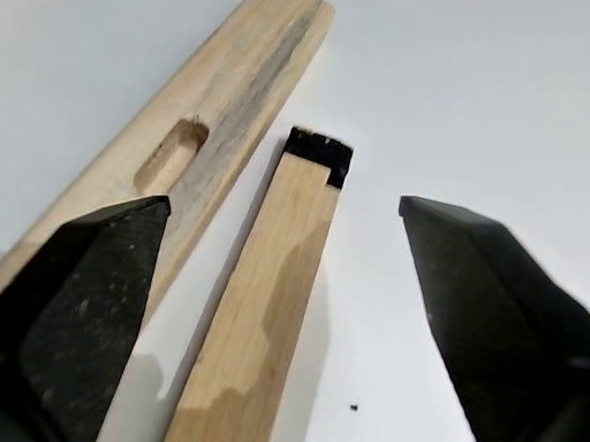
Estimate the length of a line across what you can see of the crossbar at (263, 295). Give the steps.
Real span ≈ 2.6 cm
Opposite edges: (227, 282), (305, 310)
Span in the image = √((305 - 227)² + (310 - 282)²) = 83 px
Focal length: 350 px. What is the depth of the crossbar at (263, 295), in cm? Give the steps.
Distance from the camera = focal length · real span / span in the image = 350 · 2.6 / 83 = 11.0 cm
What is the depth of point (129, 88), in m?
0.15
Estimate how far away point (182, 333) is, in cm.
10.8
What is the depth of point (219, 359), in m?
0.10
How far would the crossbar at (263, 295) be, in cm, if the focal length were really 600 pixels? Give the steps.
Distance from the camera = focal length · real span / span in the image = 600 · 2.6 / 83 = 18.8 cm
